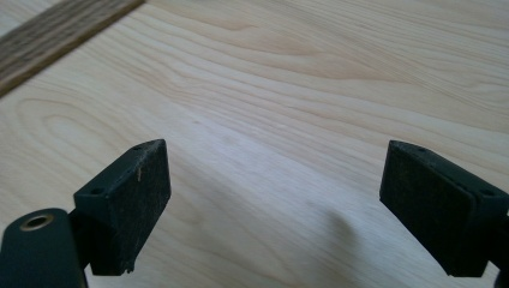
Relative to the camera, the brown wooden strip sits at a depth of 16.3 cm.
